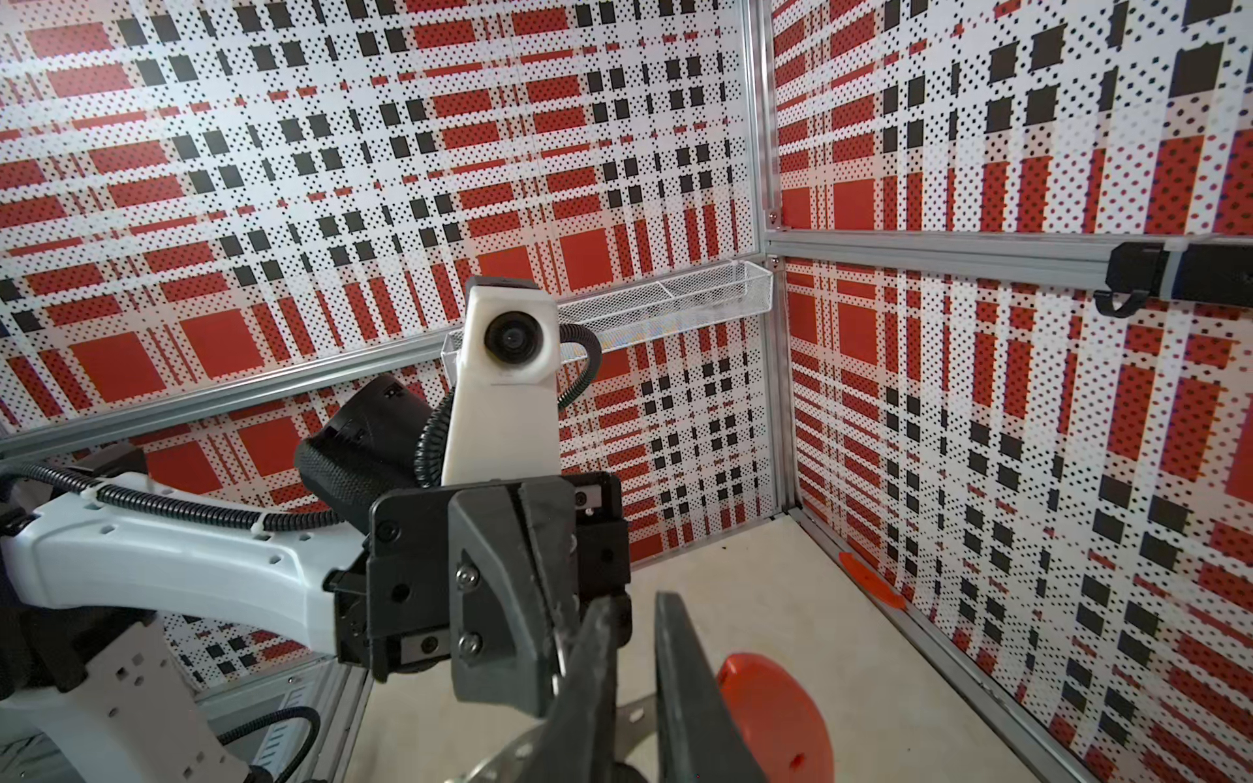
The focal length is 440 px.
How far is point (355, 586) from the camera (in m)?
0.255
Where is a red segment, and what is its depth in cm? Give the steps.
Position in the image: (219, 338)
Endpoints: (196, 354), (248, 331)
Apparent size = √((248 - 196)² + (354 - 331)²) = 57 px
Physical size ≈ 6.8 cm
Distance from the camera = focal length × physical size / apparent size = 440 × 6.8 / 57 = 52.5 cm
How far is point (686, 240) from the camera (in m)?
0.676
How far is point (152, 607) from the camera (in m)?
0.256
